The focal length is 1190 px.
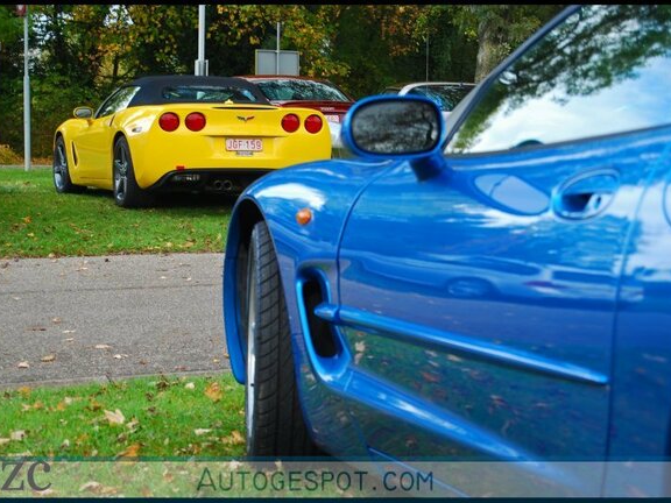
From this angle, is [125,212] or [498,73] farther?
[125,212]

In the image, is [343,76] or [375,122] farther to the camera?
[343,76]

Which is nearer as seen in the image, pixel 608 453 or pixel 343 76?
pixel 608 453

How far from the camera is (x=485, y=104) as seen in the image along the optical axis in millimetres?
3091

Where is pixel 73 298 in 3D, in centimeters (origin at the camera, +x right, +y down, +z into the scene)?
(-171, 31, 776)

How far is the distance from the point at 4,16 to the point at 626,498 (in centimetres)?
1597

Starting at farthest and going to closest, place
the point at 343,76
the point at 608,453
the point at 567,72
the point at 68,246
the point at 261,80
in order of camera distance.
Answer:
the point at 343,76 → the point at 261,80 → the point at 68,246 → the point at 567,72 → the point at 608,453

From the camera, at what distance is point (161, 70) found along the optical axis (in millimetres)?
38886

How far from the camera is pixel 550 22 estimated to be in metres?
2.92

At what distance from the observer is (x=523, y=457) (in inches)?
95.9

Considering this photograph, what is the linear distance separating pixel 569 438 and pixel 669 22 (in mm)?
967

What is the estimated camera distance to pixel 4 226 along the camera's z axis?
1104cm

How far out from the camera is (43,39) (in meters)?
39.1

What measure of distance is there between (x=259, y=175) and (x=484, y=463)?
31.7ft

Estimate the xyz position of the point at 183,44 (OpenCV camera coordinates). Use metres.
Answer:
(-4.87, -6.63, 38.10)

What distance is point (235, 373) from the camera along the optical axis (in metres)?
4.24

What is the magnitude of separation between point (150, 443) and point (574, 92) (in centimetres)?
231

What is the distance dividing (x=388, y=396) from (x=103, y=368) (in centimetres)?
307

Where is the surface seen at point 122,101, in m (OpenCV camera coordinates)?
(-2.33, -1.64, 13.04)

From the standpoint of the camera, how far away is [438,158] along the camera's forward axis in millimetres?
2937

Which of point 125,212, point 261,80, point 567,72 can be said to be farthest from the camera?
point 261,80

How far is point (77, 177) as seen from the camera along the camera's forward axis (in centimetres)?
1429

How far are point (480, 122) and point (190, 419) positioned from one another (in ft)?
7.16
